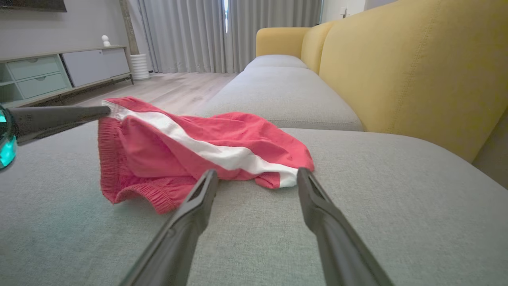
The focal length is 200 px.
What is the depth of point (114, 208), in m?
0.222
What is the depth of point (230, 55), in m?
3.443
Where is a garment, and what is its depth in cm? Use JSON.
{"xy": [161, 147], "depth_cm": 22.0}
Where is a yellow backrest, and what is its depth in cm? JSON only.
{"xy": [413, 68], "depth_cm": 46.2}
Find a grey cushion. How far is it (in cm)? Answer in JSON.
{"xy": [283, 93], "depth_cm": 72.0}
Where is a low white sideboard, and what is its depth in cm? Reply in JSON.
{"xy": [41, 76], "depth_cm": 160.9}
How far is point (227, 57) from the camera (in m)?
3.468
